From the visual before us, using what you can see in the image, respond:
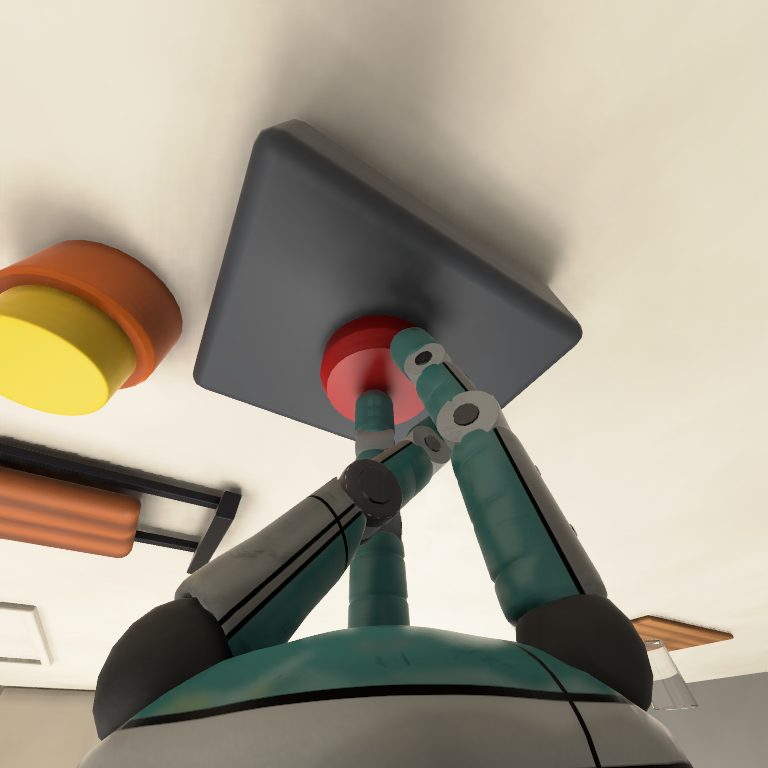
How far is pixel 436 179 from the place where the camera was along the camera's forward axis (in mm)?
148

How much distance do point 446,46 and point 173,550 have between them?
0.506 meters

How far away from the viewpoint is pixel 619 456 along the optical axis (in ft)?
0.940

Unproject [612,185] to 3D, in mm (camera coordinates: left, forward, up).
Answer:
(-103, 150, 90)

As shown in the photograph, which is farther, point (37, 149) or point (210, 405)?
point (210, 405)

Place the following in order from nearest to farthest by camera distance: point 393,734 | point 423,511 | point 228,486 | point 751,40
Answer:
point 393,734, point 751,40, point 228,486, point 423,511

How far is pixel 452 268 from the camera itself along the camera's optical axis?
0.124m

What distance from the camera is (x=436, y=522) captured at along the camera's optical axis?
1.185 feet

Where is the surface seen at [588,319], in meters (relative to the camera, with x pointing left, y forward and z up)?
(-0.121, 0.196, 0.038)

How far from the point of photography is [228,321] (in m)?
0.137

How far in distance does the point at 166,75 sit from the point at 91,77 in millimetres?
28

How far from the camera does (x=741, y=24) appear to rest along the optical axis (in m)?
0.118

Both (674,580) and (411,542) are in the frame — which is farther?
(674,580)

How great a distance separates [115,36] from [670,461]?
0.432m

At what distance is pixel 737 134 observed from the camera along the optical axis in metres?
0.139

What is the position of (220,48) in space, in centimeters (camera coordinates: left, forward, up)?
(5.9, 12.0, 12.1)

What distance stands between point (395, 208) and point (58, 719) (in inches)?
69.51

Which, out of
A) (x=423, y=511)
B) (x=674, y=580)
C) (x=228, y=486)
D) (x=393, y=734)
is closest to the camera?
(x=393, y=734)

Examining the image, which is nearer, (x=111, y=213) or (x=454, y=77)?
(x=454, y=77)

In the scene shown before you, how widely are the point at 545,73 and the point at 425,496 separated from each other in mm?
303

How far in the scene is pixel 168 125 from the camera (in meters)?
0.134

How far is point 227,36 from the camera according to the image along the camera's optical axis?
118 millimetres

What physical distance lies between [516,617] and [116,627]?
0.870m
